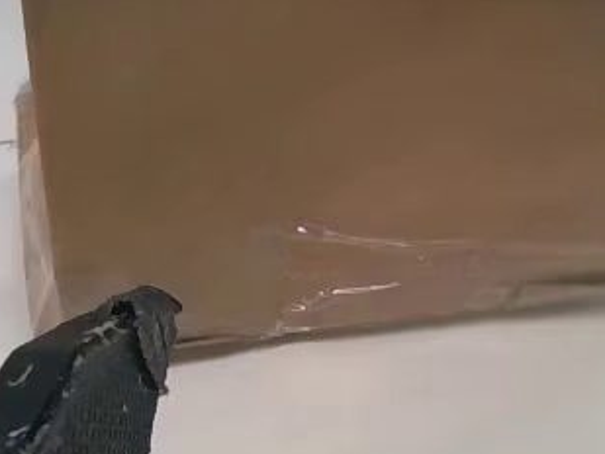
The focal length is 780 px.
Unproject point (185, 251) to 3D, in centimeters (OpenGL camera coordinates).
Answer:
(-3.1, -0.7, -20.9)

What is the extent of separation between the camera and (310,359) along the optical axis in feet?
0.786

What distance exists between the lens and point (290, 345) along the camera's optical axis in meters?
0.243

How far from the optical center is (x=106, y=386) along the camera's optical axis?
0.083 metres

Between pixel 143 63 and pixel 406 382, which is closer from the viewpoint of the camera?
pixel 143 63

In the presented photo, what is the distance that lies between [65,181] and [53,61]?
0.029 m

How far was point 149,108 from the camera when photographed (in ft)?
0.621

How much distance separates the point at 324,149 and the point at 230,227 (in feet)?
0.107

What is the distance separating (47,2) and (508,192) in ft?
0.430

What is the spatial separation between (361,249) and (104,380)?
14.6cm

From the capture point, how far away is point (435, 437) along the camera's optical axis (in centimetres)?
21.9

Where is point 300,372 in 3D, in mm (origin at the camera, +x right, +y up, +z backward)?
(0, -44, -235)

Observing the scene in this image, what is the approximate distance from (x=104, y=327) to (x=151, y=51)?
110 mm

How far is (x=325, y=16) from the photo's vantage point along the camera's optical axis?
189mm

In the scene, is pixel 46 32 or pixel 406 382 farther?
pixel 406 382

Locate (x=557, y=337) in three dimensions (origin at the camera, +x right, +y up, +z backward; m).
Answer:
(0.086, -0.038, -0.257)

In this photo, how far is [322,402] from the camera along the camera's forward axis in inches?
8.92

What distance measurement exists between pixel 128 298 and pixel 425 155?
130 mm

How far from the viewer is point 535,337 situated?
0.256m

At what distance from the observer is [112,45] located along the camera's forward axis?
181mm
